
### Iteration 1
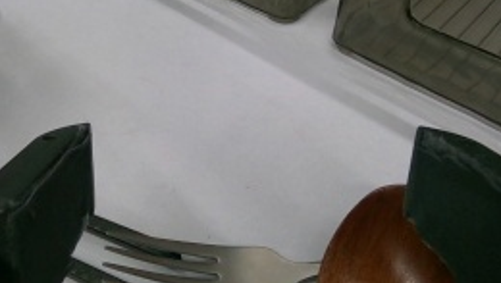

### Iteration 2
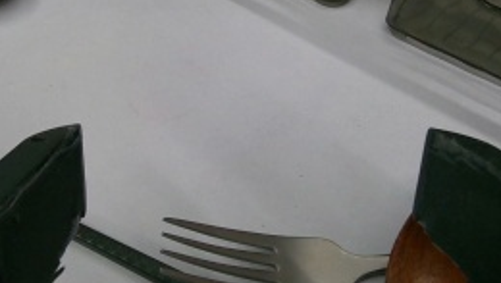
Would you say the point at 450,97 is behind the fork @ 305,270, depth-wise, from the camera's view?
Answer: Yes.
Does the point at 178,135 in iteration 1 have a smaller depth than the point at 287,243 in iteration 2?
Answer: No.
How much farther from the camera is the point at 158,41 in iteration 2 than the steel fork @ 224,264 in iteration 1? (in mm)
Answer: 69
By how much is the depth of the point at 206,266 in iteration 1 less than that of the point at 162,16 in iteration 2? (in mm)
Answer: 83
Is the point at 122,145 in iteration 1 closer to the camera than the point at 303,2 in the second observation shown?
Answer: Yes.
